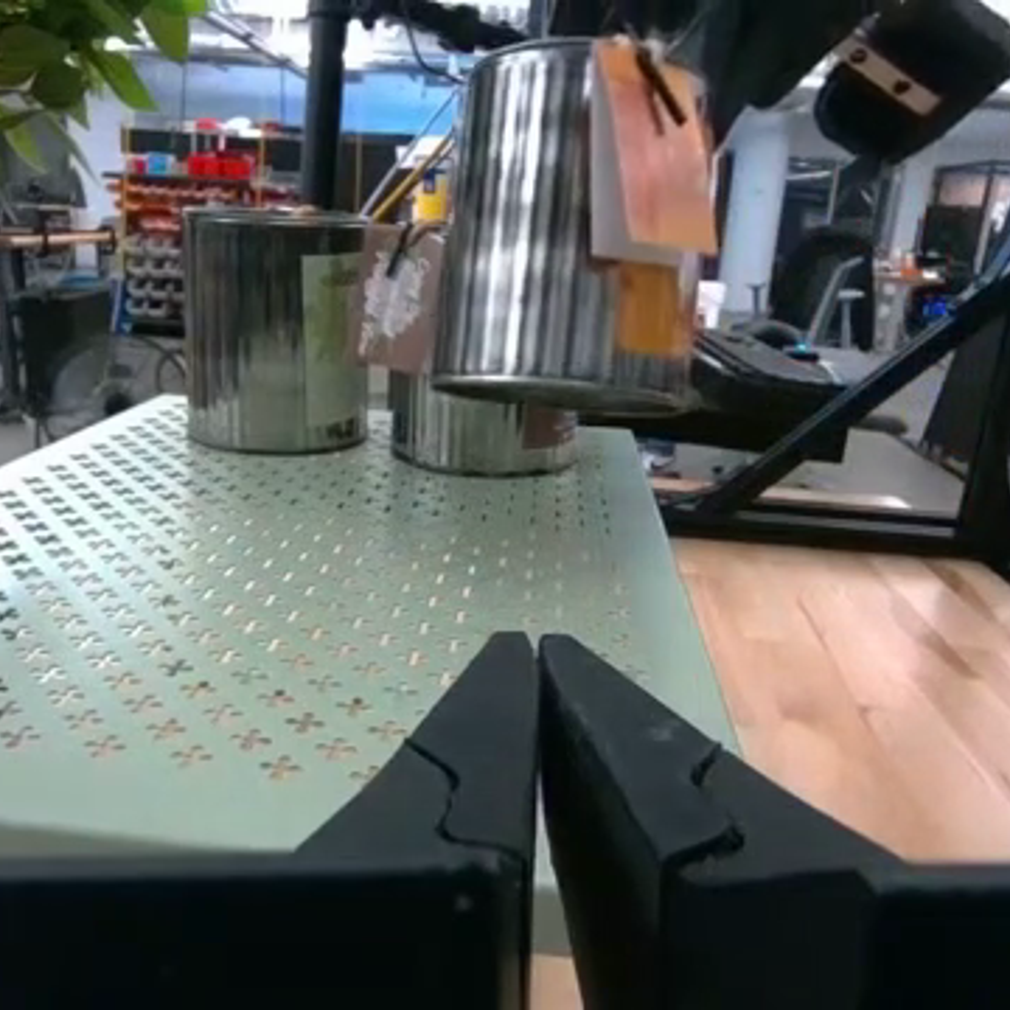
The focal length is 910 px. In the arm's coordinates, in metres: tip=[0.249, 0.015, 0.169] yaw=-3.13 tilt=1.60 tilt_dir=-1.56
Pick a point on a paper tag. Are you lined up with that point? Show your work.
Paper tag: pixel (649, 152)
Going straight down, the gripper lands at: (511, 989)
Gap right in the image ≈ 0.035 m
Gap up in the image ≈ 0.155 m
Image right, in the arm's axes = (cos(yaw), sin(yaw)) = (cos(-3.13), sin(-3.13)) = (-1.000, -0.012)
Image up, in the arm's axes = (-sin(yaw), cos(yaw)) = (0.012, -1.000)
Move = gap right × image right + gap up × image up = 0.035 × (-1.000, -0.012) + 0.155 × (0.012, -1.000) = (-0.033, -0.155) m
New position = tip + move = (0.249, 0.015) + (-0.033, -0.155) = (0.216, -0.140) m
Length of the move = √((-0.033)² + (-0.155)²) = 0.158 m
Lined up (within 0.02 m)? 0.158 ≥ 0.02, so no
